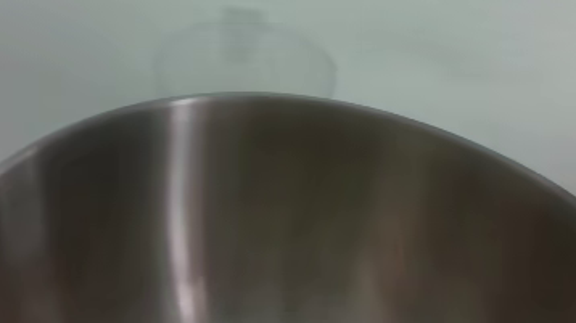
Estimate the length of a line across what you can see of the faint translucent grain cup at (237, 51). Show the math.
Real size ≈ 9.1 cm
Opposite edges: (158, 51), (327, 53)
Apparent size = √((327 − 158)² + (53 − 51)²) = 169 px
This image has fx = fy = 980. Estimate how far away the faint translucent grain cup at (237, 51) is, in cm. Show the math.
Depth = focal length × real size ÷ apparent size = 980 × 9.1 ÷ 169 = 52.8 cm
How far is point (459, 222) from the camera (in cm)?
33.2
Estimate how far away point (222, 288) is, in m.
0.354
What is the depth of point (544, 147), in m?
0.472
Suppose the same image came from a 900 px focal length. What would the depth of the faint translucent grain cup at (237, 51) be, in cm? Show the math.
Depth = focal length × real size ÷ apparent size = 900 × 9.1 ÷ 169 = 48.5 cm
